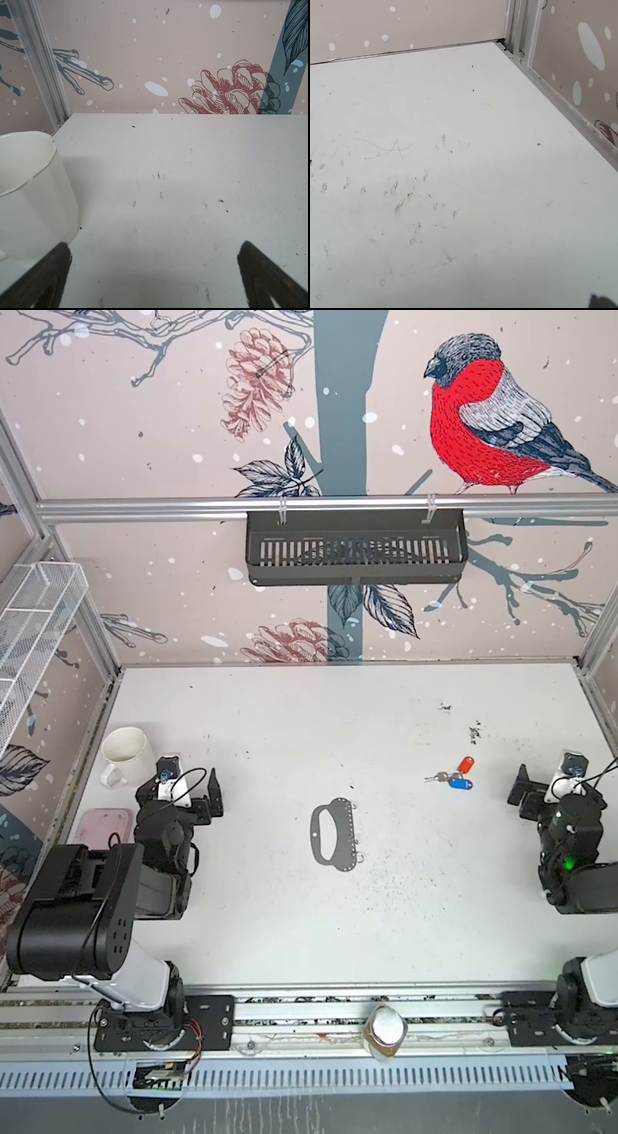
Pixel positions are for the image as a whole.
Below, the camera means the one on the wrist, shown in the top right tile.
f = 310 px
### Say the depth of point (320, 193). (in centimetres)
Approximately 25.3 cm

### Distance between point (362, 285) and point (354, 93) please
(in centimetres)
Approximately 22.7 cm

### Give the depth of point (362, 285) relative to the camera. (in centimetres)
Approximately 20.4 cm

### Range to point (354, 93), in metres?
Approximately 0.363 m

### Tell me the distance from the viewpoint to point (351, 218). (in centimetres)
Approximately 23.9 cm

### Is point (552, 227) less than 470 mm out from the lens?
Yes

